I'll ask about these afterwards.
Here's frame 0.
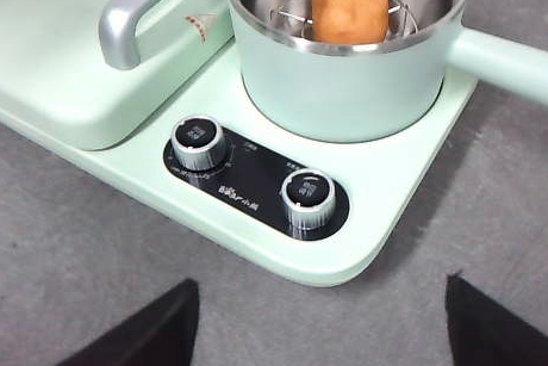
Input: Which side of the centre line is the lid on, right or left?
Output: Left.
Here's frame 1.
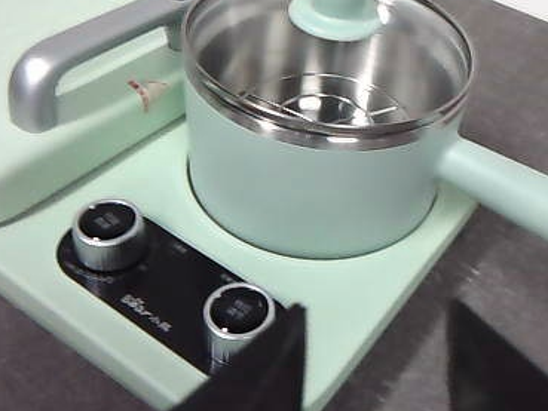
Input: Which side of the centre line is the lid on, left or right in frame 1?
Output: Right.
